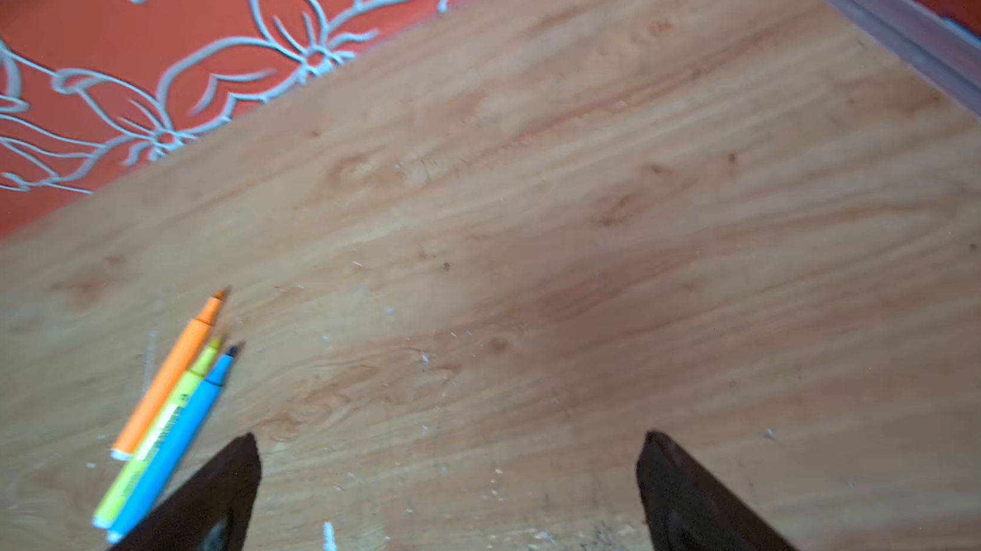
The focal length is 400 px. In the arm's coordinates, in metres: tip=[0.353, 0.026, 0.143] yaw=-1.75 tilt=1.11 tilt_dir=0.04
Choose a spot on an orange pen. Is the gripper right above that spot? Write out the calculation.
Orange pen: pixel (196, 333)
Spot straight below the gripper: (548, 484)
Offset right in the image ~ -0.259 m
Offset up in the image ~ 0.101 m
Image right, in the arm's axes = (cos(yaw), sin(yaw)) = (cos(-1.75), sin(-1.75)) = (-0.178, -0.984)
Image up, in the arm's axes = (-sin(yaw), cos(yaw)) = (0.984, -0.178)
Move = offset right * image right + offset up * image up = -0.259 * (-0.178, -0.984) + 0.101 * (0.984, -0.178) = (0.145, 0.237) m
Goal = tip + move = (0.353, 0.026) + (0.145, 0.237) = (0.498, 0.263) m
Length of the move = sqrt(0.145**2 + 0.237**2) = 0.278 m
Lined up (within 0.02 m)? 0.278 >= 0.02, so no
